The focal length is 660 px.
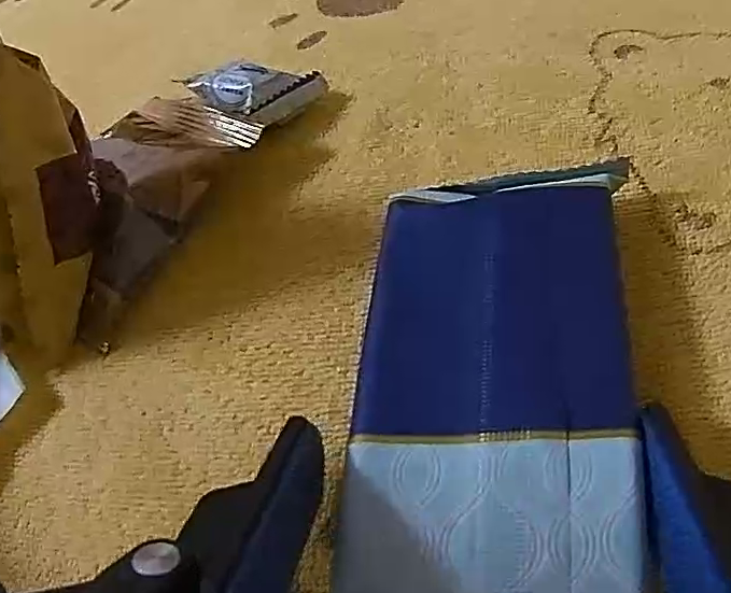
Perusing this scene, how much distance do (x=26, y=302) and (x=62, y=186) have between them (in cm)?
3.2

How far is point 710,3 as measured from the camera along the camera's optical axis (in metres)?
0.200

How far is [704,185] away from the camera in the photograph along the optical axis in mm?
152

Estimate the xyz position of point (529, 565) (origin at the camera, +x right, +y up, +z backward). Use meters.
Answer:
(0.025, -0.043, -0.097)

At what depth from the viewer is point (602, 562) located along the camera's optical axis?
94 millimetres

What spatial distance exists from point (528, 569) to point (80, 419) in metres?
0.120

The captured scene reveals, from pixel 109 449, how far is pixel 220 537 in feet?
0.259

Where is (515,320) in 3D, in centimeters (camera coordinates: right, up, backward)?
(2.9, -0.5, -12.6)

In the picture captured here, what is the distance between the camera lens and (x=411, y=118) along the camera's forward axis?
19.7cm

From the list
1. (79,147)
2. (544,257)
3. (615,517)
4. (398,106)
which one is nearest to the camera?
(615,517)

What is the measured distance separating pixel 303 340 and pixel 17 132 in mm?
89

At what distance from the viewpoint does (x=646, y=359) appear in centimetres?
13.0

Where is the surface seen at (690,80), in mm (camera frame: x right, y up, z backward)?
(98, 66, -177)

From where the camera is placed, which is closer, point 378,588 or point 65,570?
point 378,588

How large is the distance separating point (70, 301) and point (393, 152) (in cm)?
10.2

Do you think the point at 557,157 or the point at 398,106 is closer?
the point at 557,157

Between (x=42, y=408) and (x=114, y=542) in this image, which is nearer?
(x=114, y=542)

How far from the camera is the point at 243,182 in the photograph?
199mm

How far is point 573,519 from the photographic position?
0.100 meters

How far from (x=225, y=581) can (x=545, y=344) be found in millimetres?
72

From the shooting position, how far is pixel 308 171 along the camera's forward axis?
0.638ft

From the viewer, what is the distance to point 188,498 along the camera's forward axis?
140 millimetres

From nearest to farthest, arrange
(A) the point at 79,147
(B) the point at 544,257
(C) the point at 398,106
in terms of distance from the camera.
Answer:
(B) the point at 544,257, (A) the point at 79,147, (C) the point at 398,106
